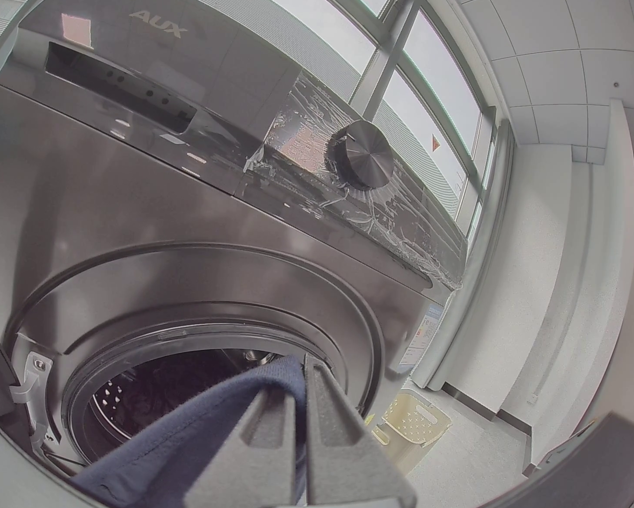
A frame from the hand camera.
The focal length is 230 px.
The spot at (229, 231) is how far from the camera? No need to be exact. Tell me briefly.
Answer:
Somewhere near 0.15 meters.
Estimate depth: the spot at (294, 142). No need to be exact. Tell me briefly.
Answer:
Approximately 0.15 meters.
In this picture, how far from the camera is the spot at (151, 238)? No need to be exact. Tell me briefly.
Answer:
Depth: 0.12 meters.
